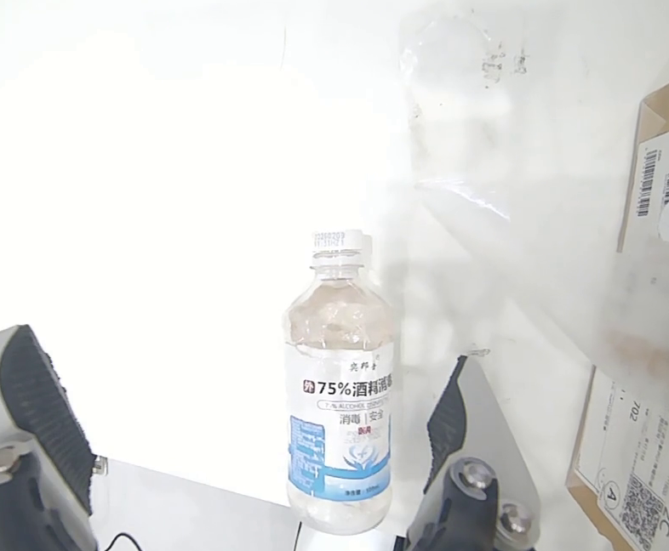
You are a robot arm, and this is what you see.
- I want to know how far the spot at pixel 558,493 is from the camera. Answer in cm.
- Somewhere near 27.7 cm.
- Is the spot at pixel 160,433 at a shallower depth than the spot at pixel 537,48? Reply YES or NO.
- NO
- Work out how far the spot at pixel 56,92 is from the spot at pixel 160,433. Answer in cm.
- Roughly 27.3 cm.
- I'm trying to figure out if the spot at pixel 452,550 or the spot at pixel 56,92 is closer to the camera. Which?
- The spot at pixel 452,550, it seems.
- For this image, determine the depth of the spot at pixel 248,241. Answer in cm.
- 28.1 cm, roughly.
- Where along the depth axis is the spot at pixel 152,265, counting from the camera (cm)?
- It's about 28.8 cm away.
